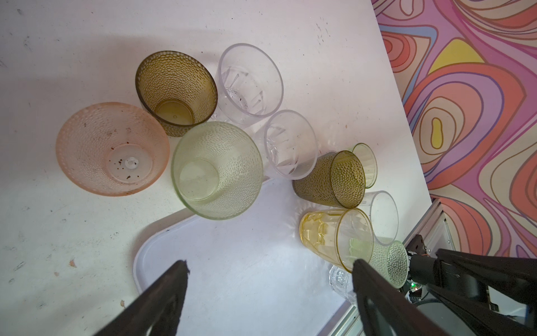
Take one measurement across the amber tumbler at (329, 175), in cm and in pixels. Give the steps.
Actual size ≈ 7.1 cm
Edges: (326, 205), (333, 152)
Size in the image = √((333 − 326)² + (205 − 152)²) = 53 px
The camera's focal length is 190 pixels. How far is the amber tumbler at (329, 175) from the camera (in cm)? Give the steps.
Distance = focal length × actual size / size in the image = 190 × 7.1 / 53 = 25.5 cm
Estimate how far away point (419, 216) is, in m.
0.56
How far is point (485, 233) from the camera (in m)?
0.57
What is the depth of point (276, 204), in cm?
31.3
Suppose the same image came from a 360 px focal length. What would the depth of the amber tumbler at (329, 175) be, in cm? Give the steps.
Distance = focal length × actual size / size in the image = 360 × 7.1 / 53 = 48.2 cm
